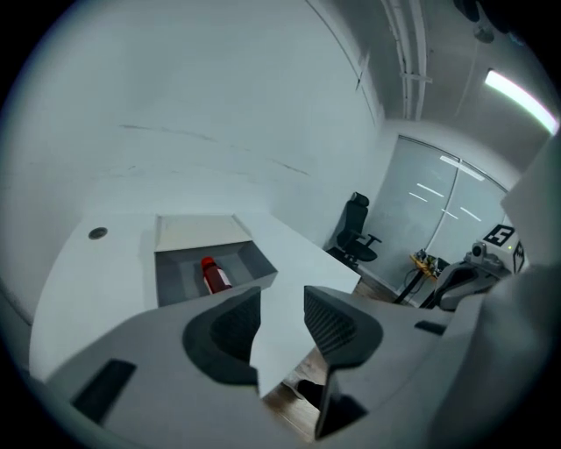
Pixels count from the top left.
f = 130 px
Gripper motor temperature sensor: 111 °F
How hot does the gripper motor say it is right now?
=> 111 °F
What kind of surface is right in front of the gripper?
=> A white tabletop.
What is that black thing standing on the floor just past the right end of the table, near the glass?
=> It is a black office chair.
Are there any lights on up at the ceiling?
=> Yes, there are.
How far back from the spot at (293, 164) is the spot at (363, 230) along the optical axis? In m, please. Leave out the unit.
=> 1.41
